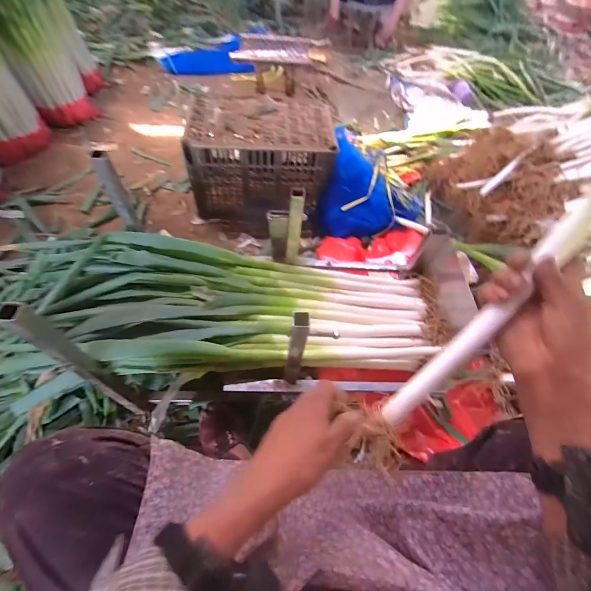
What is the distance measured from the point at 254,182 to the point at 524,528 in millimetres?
1020

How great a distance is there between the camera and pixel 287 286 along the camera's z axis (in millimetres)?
718

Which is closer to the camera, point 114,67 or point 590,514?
point 590,514

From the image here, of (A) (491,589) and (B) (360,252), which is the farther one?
(B) (360,252)

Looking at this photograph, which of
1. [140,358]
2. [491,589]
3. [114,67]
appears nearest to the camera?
[491,589]

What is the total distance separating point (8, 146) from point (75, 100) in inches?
15.85

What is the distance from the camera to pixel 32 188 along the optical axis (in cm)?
119.7

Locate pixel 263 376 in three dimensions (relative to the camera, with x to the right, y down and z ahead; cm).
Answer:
(-7.7, 19.4, 74.1)

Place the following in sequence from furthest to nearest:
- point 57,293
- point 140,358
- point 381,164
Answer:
1. point 381,164
2. point 57,293
3. point 140,358

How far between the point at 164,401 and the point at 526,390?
0.726 m

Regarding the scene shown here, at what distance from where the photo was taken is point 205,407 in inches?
30.43

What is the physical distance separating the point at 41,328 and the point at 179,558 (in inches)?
13.73

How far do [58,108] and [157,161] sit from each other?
559mm

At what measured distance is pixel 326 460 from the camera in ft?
0.973

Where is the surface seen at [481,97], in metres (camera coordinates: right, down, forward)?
(1.065, -1.131, 1.778)

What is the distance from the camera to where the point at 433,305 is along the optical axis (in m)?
0.718

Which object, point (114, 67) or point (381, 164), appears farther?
point (114, 67)

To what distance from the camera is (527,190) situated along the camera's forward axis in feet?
2.390

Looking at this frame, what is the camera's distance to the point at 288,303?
710 millimetres

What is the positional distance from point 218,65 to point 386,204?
60.89 inches

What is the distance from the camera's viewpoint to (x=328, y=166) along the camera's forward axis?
3.233 feet

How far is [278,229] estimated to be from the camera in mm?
674

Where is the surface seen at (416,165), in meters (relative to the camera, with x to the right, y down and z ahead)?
(0.502, -0.538, 1.285)
